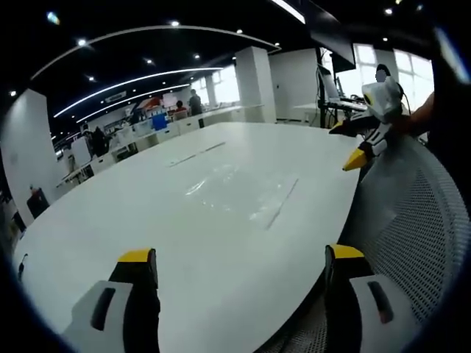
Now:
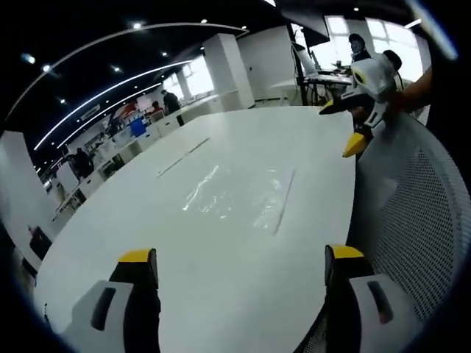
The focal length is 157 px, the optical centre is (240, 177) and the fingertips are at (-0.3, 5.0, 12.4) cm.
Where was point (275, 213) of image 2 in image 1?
[272, 212]
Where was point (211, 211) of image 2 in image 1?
[214, 204]
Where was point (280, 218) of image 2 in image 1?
[276, 216]
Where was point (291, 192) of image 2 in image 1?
[291, 196]
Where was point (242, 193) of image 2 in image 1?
[246, 191]
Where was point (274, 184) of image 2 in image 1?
[277, 188]
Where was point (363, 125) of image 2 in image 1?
[365, 142]
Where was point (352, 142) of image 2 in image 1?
[352, 156]
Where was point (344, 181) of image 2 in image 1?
[343, 192]
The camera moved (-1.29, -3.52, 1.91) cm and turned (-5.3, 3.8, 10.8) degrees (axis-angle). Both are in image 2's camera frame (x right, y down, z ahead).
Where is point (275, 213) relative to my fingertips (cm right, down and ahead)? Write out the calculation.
Match in image 1: (272, 212)
Lens distortion: small
Corrected for the turn = (272, 212) rotated by (5.3, -3.8, -10.8) degrees = (265, 191)
Parallax in y = 191 - 213 = -22 px
Pixels from centre = 191 - 177 = 14 px
Depth = (focal length · move down - pixels from centre · move ahead) / parallax = (157 · (-3.52) - 14 · 1.91) / (-22) = (-552.64 - 26.74) / (-22) = -579.38 / (-22) = 26.3 cm
Right of the camera ≈ 6.1 cm
Down from the camera ≈ 6.4 cm
Offset = (right, down, depth) - fingertips = (6.1, 6.4, 26.3) - (-0.3, 5.0, 12.4) = (6.4, 1.4, 13.9) cm
Would closing now pinch that exact spot? no
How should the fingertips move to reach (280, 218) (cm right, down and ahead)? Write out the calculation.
Match in image 1: (276, 216)
Lens distortion: small
Corrected for the turn = (276, 216) rotated by (5.3, -3.8, -10.8) degrees = (270, 194)
Parallax in y = 194 - 218 = -24 px
Pixels from centre = 194 - 177 = 17 px
Depth = (focal length · move down - pixels from centre · move ahead) / parallax = (157 · (-3.52) - 17 · 1.91) / (-24) = (-552.64 - 32.47) / (-24) = -585.11 / (-24) = 24.4 cm
Right of the camera ≈ 6.5 cm
Down from the camera ≈ 6.8 cm
Offset = (right, down, depth) - fingertips = (6.5, 6.8, 24.4) - (-0.3, 5.0, 12.4) = (6.8, 1.8, 12.0) cm
Would closing now pinch that exact spot? no
